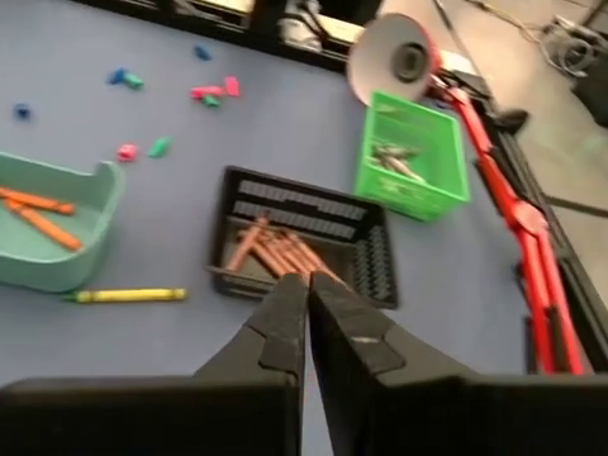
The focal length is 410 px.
Where along the depth axis is the spot at column 327, row 85, counting from the camera (metres)?
0.608 meters
Under 0.23 meters from the camera, the spot at column 232, row 101? Yes or no?
No
What's the as-the-crow-flies distance from the spot at column 232, row 101 to the spot at column 599, row 114 (metres)?
3.181 meters
From this vantage point, how far off is the spot at column 492, row 23 (metres)?
3.560 meters
